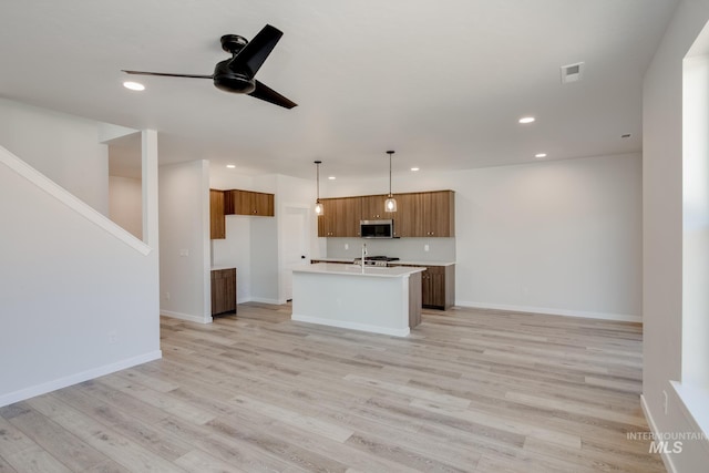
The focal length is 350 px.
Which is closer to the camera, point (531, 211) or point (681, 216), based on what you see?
point (681, 216)

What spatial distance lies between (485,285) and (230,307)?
4688mm

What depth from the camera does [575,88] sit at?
3023 mm

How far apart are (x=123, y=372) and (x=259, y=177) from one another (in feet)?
15.2

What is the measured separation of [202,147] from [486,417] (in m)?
4.69

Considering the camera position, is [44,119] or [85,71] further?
[44,119]

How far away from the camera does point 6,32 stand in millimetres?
2158

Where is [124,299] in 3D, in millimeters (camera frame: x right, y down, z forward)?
(-2541, 698, 3883)

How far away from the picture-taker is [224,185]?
7.04m

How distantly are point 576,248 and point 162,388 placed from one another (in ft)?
20.3

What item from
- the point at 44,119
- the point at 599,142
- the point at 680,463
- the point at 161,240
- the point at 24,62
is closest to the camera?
the point at 680,463

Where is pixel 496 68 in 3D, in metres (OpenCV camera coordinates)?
(1.07, -1.27, 2.64)

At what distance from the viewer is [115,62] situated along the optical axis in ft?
8.28

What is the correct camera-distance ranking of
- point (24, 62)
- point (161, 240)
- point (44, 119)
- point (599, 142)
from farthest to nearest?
point (161, 240)
point (599, 142)
point (44, 119)
point (24, 62)

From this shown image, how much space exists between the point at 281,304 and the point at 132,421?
443cm

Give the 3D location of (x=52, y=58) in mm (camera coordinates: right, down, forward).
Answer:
(-2116, -1250, 2463)

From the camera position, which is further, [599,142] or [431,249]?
[431,249]

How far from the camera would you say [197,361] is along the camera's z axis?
3.97 meters

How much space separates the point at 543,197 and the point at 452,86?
159 inches

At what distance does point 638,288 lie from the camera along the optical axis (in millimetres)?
5445

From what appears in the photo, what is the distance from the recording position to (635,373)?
349 centimetres

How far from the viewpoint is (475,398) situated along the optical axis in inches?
119

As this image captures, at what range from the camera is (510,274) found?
6375 mm
